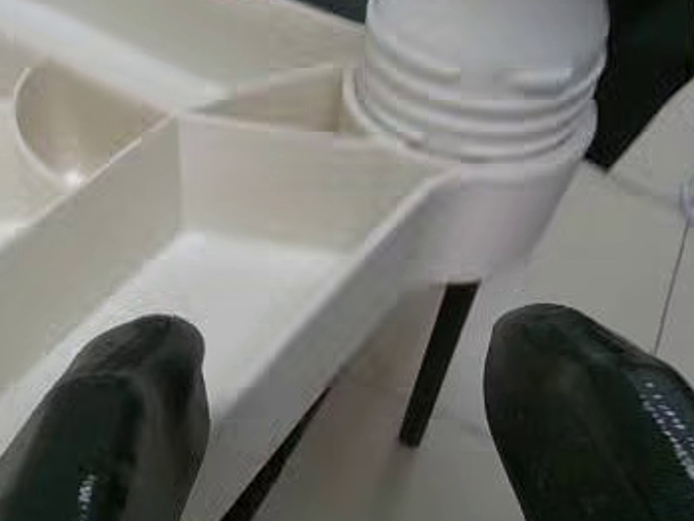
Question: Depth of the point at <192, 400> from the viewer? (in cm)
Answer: 9.3 cm.

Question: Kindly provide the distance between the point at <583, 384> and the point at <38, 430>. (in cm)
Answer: 5.1 cm.

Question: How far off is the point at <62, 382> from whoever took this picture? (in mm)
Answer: 80 mm.

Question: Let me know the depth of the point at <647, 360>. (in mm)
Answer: 80 mm.

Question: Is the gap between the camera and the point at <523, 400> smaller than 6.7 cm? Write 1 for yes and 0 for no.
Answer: 0

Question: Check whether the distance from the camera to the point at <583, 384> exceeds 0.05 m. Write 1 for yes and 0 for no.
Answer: 1

